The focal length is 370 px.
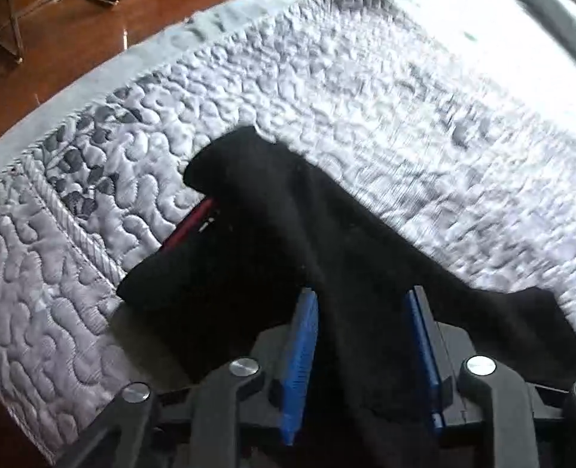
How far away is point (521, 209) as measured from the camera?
35.6 centimetres

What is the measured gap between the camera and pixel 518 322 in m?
0.253

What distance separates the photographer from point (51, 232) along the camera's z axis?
0.806 ft

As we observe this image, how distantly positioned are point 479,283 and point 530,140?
313mm

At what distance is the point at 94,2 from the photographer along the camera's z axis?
1253 mm

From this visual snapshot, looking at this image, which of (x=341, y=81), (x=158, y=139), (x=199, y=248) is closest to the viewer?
(x=199, y=248)

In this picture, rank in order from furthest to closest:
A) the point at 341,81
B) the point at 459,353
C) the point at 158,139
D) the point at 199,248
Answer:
1. the point at 341,81
2. the point at 158,139
3. the point at 199,248
4. the point at 459,353

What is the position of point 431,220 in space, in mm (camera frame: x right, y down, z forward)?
(132, -11, 322)

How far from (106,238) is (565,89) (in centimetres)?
94.2

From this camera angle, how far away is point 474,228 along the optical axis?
325 millimetres

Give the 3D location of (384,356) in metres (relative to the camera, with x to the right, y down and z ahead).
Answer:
(0.060, 0.082, 0.227)

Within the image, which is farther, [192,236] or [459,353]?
[192,236]

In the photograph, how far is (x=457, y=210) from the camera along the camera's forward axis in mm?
333

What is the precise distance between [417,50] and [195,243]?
486 millimetres

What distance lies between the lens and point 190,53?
38.3 cm

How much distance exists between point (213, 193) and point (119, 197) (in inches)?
3.68

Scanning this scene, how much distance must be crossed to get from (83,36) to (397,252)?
1.458 m

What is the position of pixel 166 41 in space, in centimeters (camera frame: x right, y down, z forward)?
(-16.6, -23.6, 40.7)

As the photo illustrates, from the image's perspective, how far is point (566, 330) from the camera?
0.250 m

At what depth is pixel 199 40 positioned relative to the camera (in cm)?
40.7

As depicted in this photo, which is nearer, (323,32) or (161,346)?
(161,346)

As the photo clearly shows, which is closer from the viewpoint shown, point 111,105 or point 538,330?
point 538,330

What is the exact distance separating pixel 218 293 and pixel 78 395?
0.401ft
